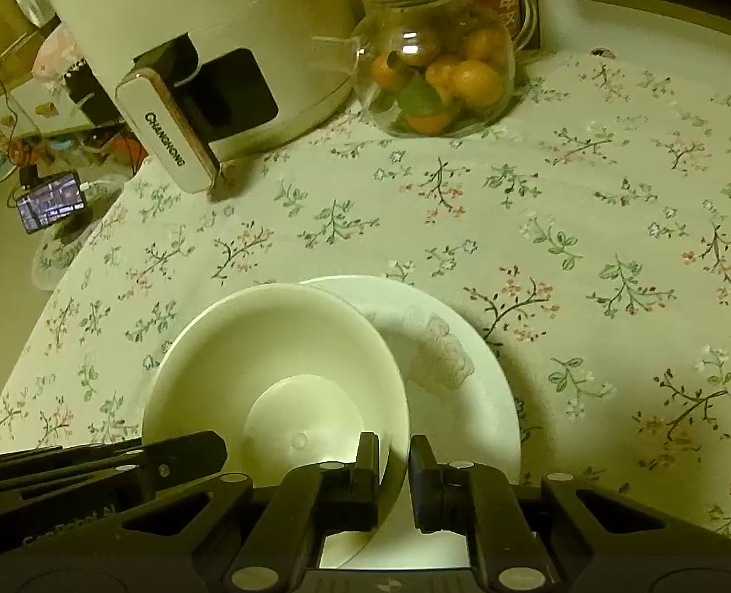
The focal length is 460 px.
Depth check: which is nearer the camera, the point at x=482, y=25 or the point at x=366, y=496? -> point at x=366, y=496
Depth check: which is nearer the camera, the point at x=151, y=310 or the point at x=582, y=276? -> point at x=582, y=276
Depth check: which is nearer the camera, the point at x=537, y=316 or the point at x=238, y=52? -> point at x=537, y=316
